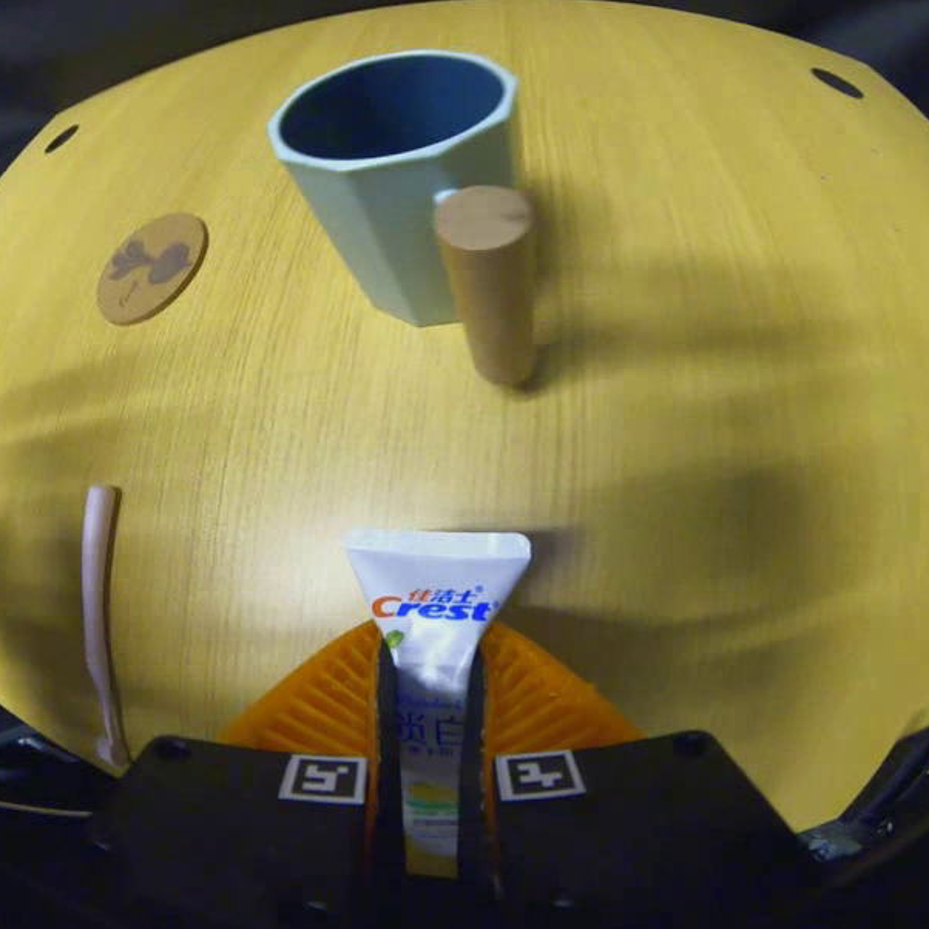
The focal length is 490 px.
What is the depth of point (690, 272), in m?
0.190
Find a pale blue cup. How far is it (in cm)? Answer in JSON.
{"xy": [395, 130], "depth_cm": 16.4}
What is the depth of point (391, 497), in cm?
18.6
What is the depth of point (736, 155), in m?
0.205
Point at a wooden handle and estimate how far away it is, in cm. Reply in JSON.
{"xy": [483, 218], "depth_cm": 9.8}
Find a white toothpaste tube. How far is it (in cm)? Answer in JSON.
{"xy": [435, 577], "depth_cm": 12.6}
